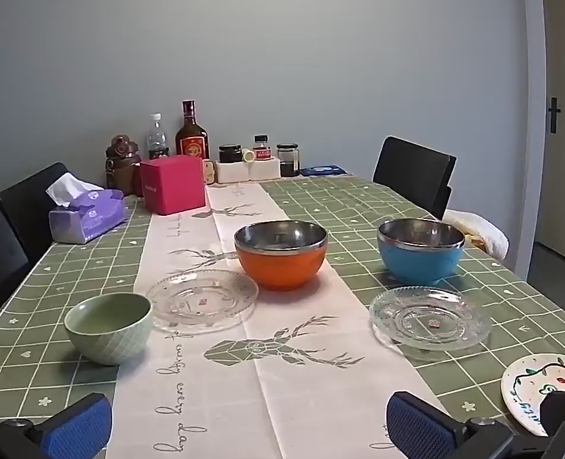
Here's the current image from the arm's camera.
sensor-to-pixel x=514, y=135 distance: 1.6 metres
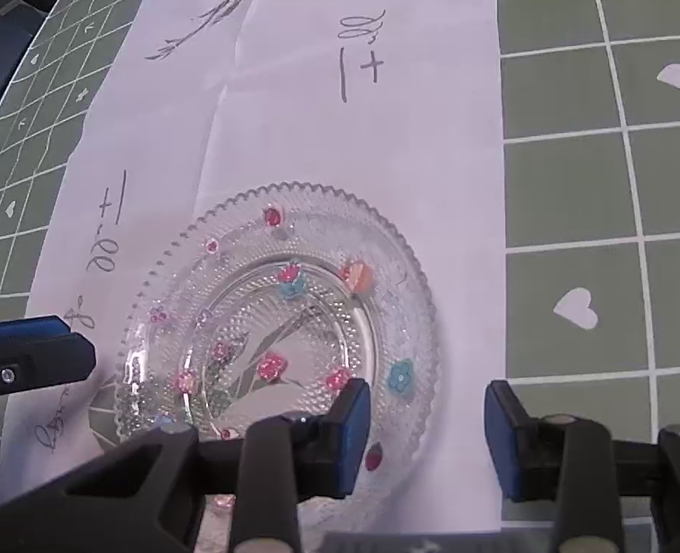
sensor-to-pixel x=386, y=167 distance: 0.2 metres
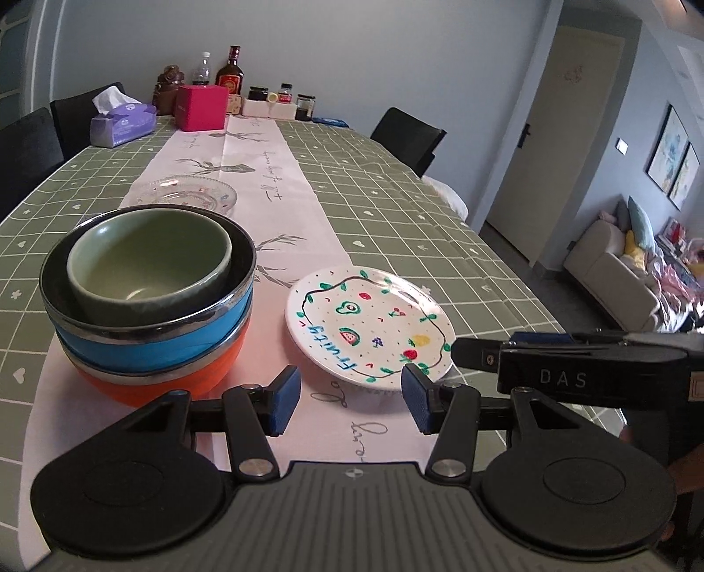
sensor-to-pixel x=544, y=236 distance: 2.3 metres
